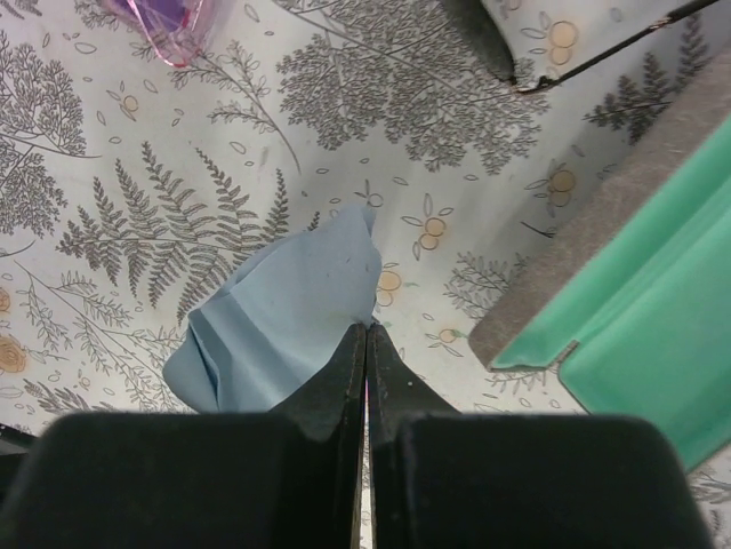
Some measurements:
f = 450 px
### What's the distance to the spot at (340, 261) from the camera position? Tell me briefly.
The depth is 14.0cm.

### How far does the camera sit from the spot at (21, 132)? Tell me briefly.
It's roughly 23.6cm from the lens.

### The spot at (73, 146) is how far from the camera? Tell me briefly.
Its depth is about 23.4cm.

### Tell me which of the spot at (335, 261) and the spot at (98, 70) is more distant from the lens. Tell me briefly.
The spot at (98, 70) is further.

### Tell me the distance between the spot at (73, 146) and the spot at (423, 283). Tell me briefly.
It's about 19.7cm.

### what is distance between the spot at (21, 132) and the spot at (335, 261)
Tell me briefly.
It comes to 21.2cm.

